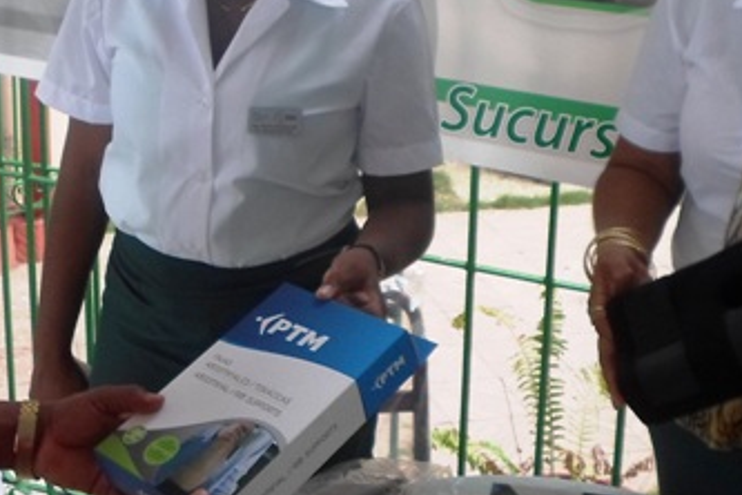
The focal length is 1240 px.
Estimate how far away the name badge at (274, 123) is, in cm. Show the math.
Edges: (247, 119), (302, 119)
Actual size ≈ 6.1 cm
Size in pixels = 302 − 247 = 55 px
Distance = focal length × actual size ÷ size in pixels = 1240 × 6.1 ÷ 55 = 137.5 cm
